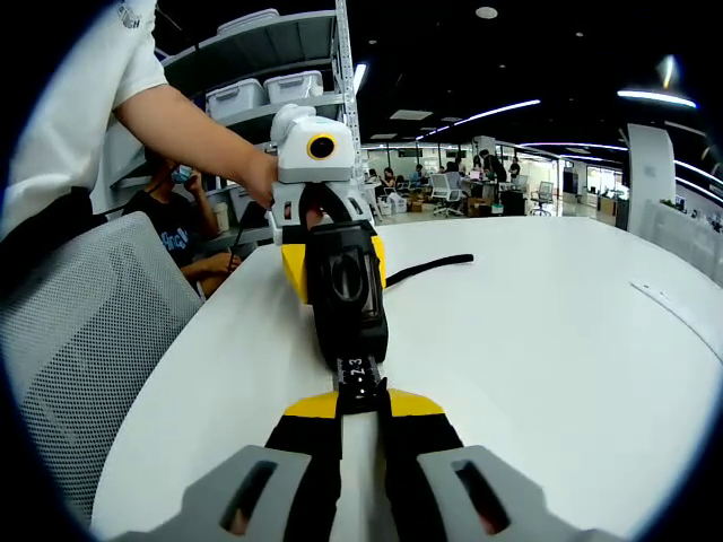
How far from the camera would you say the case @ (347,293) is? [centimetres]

13.3 centimetres.

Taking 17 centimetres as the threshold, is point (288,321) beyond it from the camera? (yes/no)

Yes.

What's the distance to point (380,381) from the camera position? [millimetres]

121 millimetres.

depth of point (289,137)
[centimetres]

17.9 centimetres.

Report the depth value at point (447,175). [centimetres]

447.7 centimetres.

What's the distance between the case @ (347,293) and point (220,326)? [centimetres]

16.2 centimetres.

